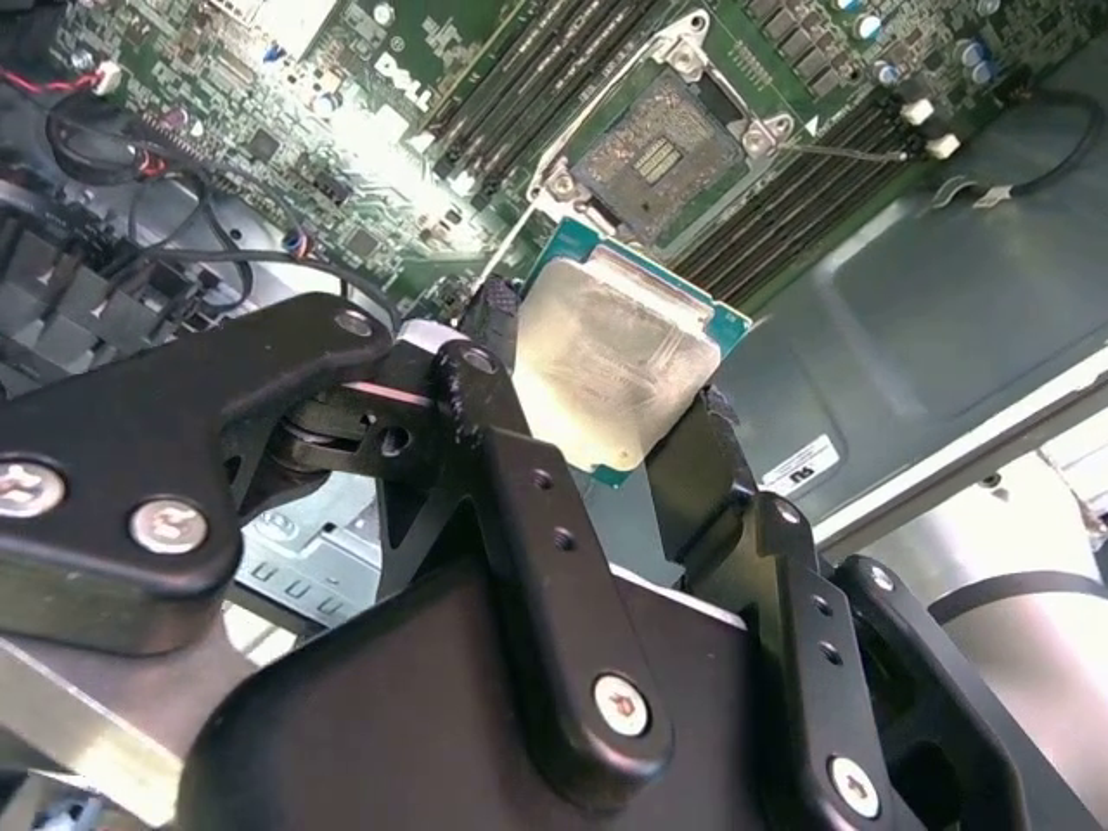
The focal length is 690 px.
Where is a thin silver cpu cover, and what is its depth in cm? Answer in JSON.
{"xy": [620, 341], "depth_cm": 14.0}
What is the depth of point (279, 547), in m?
0.330
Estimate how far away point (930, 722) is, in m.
0.093
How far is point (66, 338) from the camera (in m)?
0.268
